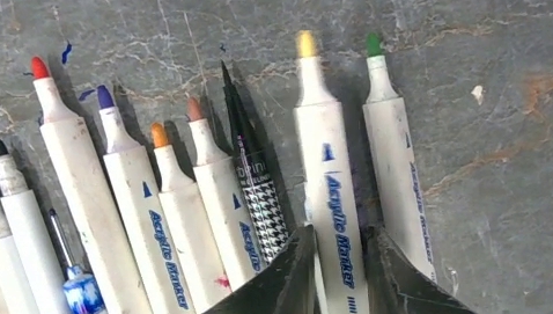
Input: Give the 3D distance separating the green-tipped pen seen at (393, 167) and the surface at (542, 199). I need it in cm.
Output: Approx. 5.1 centimeters.
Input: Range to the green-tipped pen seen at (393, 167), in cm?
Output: Approx. 15.0 centimeters.
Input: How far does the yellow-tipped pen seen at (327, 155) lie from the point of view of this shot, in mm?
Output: Approx. 141 millimeters.
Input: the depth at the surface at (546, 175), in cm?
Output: Approx. 15.1 centimeters.
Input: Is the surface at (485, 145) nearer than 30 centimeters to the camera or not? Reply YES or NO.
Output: YES.
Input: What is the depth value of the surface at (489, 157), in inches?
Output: Approx. 6.0 inches.
